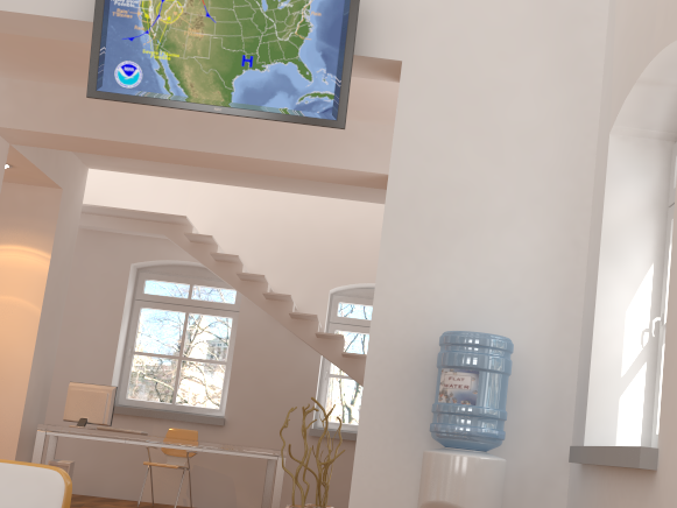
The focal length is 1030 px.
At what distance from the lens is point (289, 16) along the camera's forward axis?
18.3 ft

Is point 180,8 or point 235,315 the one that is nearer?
point 180,8

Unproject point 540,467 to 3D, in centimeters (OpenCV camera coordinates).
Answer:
(105, 111, 530)

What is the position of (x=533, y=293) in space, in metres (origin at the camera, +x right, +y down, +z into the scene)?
(1.04, 0.21, 5.47)

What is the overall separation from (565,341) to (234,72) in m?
2.28

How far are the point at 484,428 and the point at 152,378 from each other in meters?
9.58

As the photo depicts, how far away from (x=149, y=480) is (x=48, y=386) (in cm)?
180

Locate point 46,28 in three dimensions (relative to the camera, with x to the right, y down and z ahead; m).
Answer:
(-1.64, -1.27, 6.00)

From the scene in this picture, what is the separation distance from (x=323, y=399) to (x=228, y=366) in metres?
1.16

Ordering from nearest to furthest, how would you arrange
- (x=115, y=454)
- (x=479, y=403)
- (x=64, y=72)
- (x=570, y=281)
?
1. (x=479, y=403)
2. (x=570, y=281)
3. (x=64, y=72)
4. (x=115, y=454)

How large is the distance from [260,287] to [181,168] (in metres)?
1.63

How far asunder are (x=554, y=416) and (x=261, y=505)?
5.90m

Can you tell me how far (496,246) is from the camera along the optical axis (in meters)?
5.52

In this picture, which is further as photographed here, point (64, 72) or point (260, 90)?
point (64, 72)

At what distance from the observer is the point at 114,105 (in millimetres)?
8285

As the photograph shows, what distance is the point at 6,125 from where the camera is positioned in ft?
27.1

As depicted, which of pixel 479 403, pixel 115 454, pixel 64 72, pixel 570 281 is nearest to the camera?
pixel 479 403

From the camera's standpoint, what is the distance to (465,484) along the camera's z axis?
4847 mm

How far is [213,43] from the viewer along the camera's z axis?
560 cm

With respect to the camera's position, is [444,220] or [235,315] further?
[235,315]

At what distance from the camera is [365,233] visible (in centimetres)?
1208

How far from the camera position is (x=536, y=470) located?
5.30m

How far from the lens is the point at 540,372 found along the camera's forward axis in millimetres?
5387
